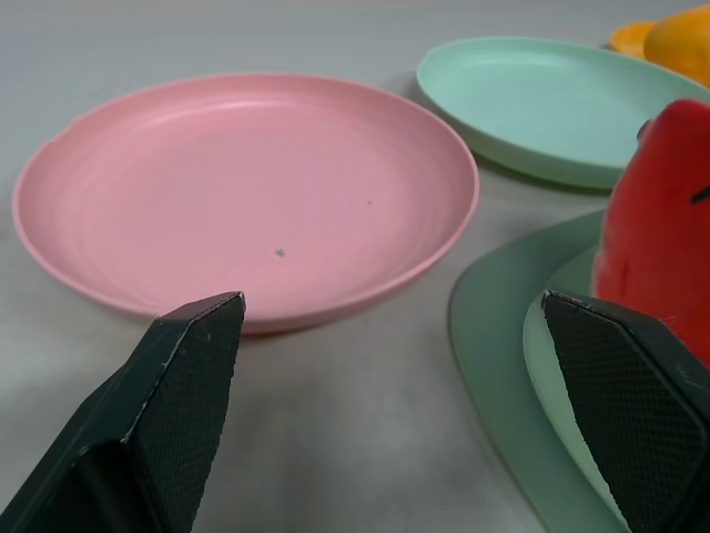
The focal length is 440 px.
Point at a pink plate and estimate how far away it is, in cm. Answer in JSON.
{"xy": [245, 189], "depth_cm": 22.1}
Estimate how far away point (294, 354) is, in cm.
15.6
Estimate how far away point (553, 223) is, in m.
0.214
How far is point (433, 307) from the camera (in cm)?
17.5
